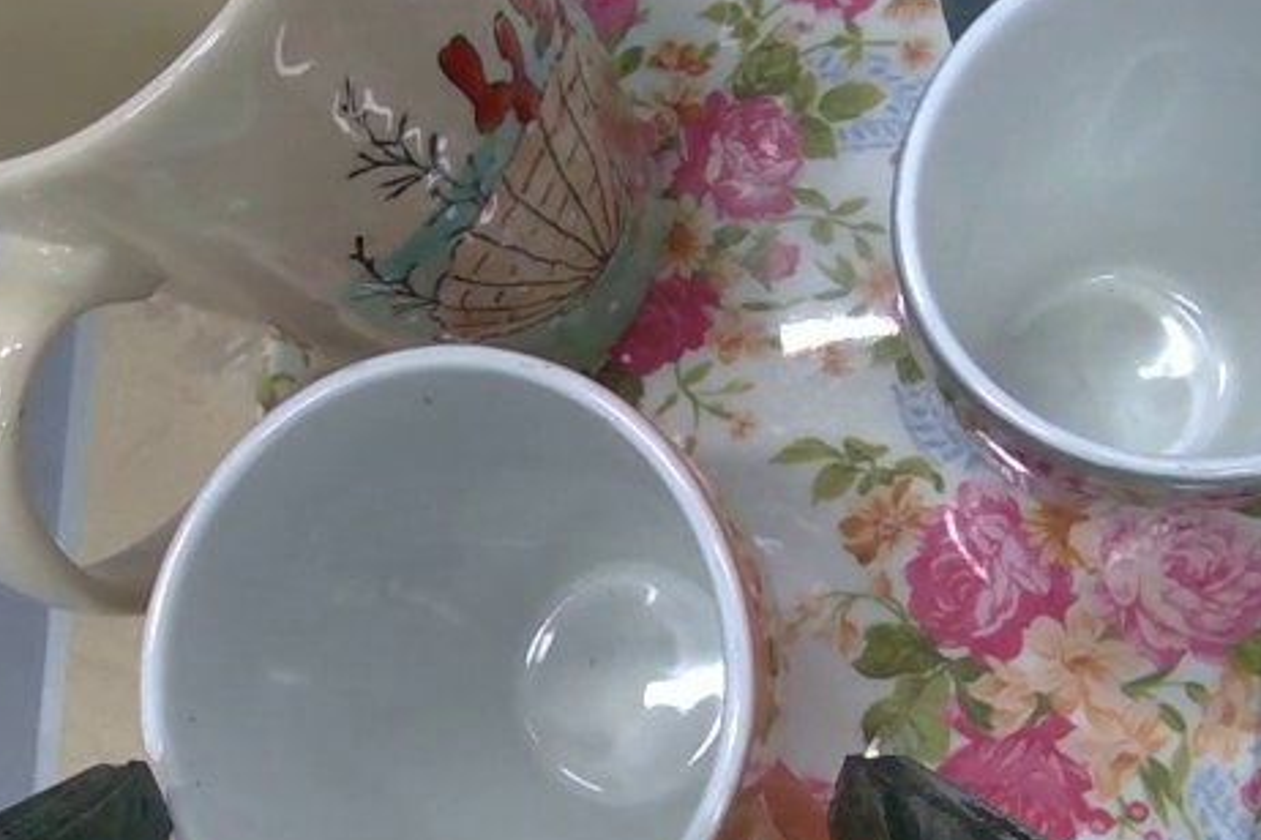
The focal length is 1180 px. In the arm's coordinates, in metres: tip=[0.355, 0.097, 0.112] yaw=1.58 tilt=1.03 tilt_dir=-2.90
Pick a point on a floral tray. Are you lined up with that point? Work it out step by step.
Floral tray: pixel (1079, 650)
Where the gripper would land if lowered straight down: (633, 781)
Gap right in the image ~ 0.074 m
Gap up in the image ~ 0.023 m
Image right, in the arm's axes = (cos(yaw), sin(yaw)) = (cos(1.58), sin(1.58)) = (-0.009, 1.000)
Image up, in the arm's axes = (-sin(yaw), cos(yaw)) = (-1.000, -0.009)
Move = gap right * image right + gap up * image up = 0.074 * (-0.009, 1.000) + 0.023 * (-1.000, -0.009) = (-0.024, 0.074) m
New position = tip + move = (0.355, 0.097) + (-0.024, 0.074) = (0.331, 0.171) m
Distance to move = sqrt((-0.024)**2 + 0.074**2) = 0.078 m
Lined up (within 0.02 m)? 0.078 >= 0.02, so no
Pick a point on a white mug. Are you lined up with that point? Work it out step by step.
White mug: pixel (1232, 165)
Where the gripper would land if lowered straight down: (633, 781)
Gap right in the image ~ 0.095 m
Gap up in the image ~ 0.089 m
Image right, in the arm's axes = (cos(yaw), sin(yaw)) = (cos(1.58), sin(1.58)) = (-0.009, 1.000)
Image up, in the arm's axes = (-sin(yaw), cos(yaw)) = (-1.000, -0.009)
Move = gap right * image right + gap up * image up = 0.095 * (-0.009, 1.000) + 0.089 * (-1.000, -0.009) = (-0.090, 0.094) m
New position = tip + move = (0.355, 0.097) + (-0.090, 0.094) = (0.265, 0.191) m
Distance to move = sqrt((-0.090)**2 + 0.094**2) = 0.130 m
Lined up (within 0.02 m)? 0.130 >= 0.02, so no
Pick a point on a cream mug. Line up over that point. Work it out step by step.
Cream mug: pixel (285, 124)
Where the gripper would land if lowered straight down: (633, 781)
Gap right in the image ~ -0.014 m
Gap up in the image ~ 0.075 m
Image right, in the arm's axes = (cos(yaw), sin(yaw)) = (cos(1.58), sin(1.58)) = (-0.009, 1.000)
Image up, in the arm's axes = (-sin(yaw), cos(yaw)) = (-1.000, -0.009)
Move = gap right * image right + gap up * image up = -0.014 * (-0.009, 1.000) + 0.075 * (-1.000, -0.009) = (-0.075, -0.015) m
New position = tip + move = (0.355, 0.097) + (-0.075, -0.015) = (0.280, 0.082) m
Distance to move = sqrt((-0.075)**2 + (-0.015)**2) = 0.076 m
Lined up before moving (within 0.02 m)? 0.076 >= 0.02, so no
